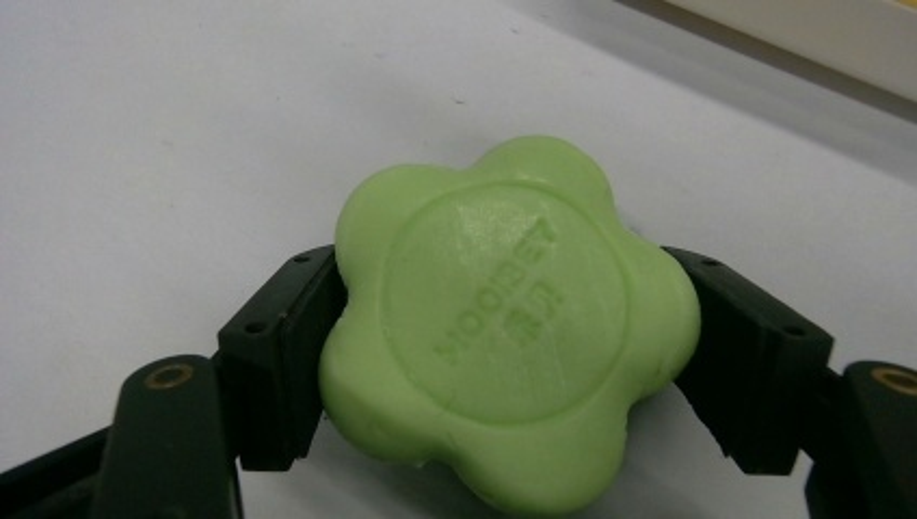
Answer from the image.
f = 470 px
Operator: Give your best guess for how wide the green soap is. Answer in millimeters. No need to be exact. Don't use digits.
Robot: Fifty-four millimetres
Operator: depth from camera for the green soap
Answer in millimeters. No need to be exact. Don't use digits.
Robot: Sixty-five millimetres
